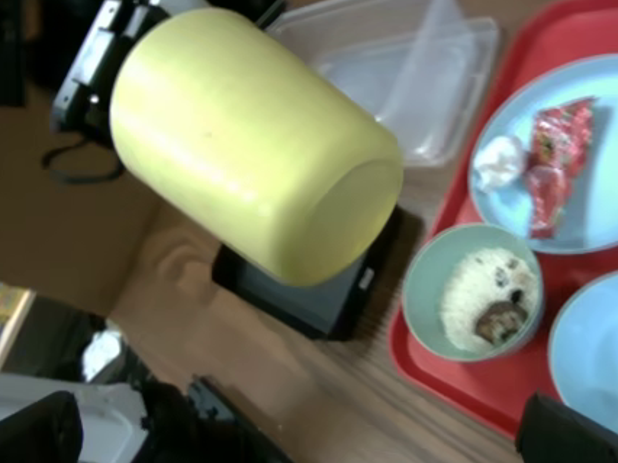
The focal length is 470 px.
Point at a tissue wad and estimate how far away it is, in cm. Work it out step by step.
Position in the image: (496, 161)
Opposite edges: (474, 181), (521, 147)
Span in pixels = √((521 − 474)² + (181 − 147)²) = 58 px
Physical span ≈ 5.2 cm
Depth = focal length × physical span ÷ span in pixels = 470 × 5.2 ÷ 58 = 42.1 cm
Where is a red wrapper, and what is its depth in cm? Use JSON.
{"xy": [553, 160], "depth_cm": 41.4}
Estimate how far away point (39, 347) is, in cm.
187.5
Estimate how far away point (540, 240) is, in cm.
39.8
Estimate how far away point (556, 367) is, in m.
0.321
